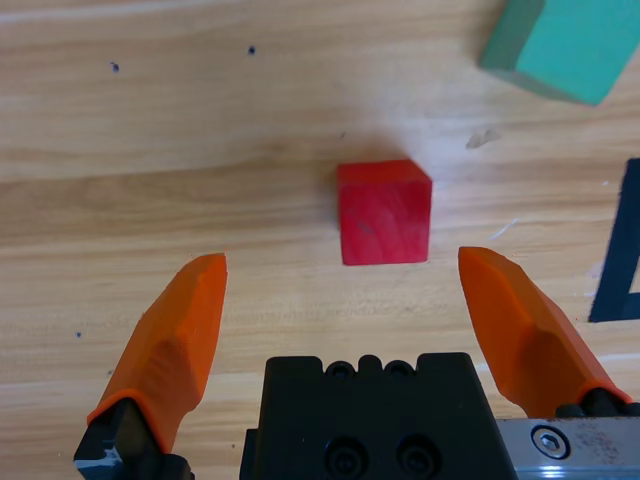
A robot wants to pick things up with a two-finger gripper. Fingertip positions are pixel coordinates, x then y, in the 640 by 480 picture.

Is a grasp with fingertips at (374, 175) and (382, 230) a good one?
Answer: No

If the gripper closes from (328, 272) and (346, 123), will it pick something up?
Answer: Yes

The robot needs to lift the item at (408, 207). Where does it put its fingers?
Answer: [[316, 205], [437, 201]]

